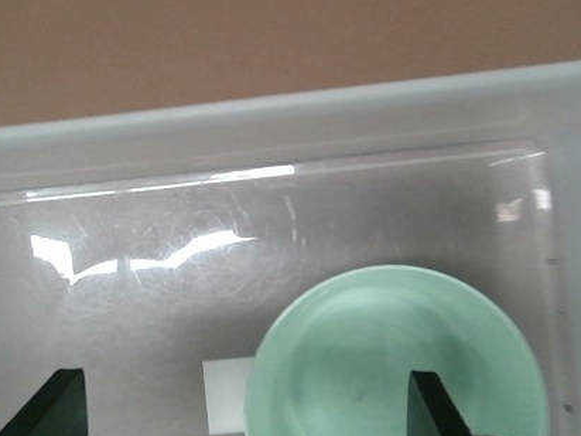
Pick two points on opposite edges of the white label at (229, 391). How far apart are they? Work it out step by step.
Physical size ~ 3.6 cm
Endpoints: (227, 360), (233, 433)
Size in pixels = sqrt((233 - 227)**2 + (433 - 360)**2) = 73 px
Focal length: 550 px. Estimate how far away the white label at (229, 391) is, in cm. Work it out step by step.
Distance = focal length * physical size / size in pixels = 550 * 3.6 / 73 = 27.1 cm
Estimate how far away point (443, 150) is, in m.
0.265
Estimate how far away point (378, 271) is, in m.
0.236
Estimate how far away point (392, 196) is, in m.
0.266
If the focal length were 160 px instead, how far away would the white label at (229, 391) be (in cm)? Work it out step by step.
Distance = focal length * physical size / size in pixels = 160 * 3.6 / 73 = 7.9 cm
